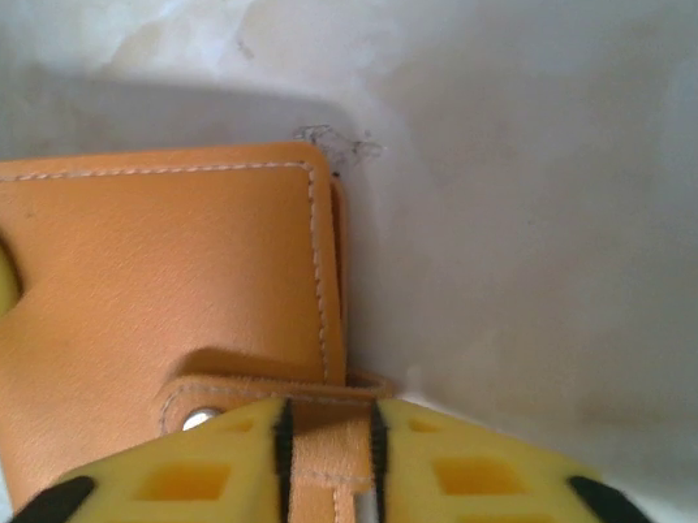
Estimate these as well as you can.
distance gripper fingertips→the closing strap at (330, 435)?

About 0.003 m.

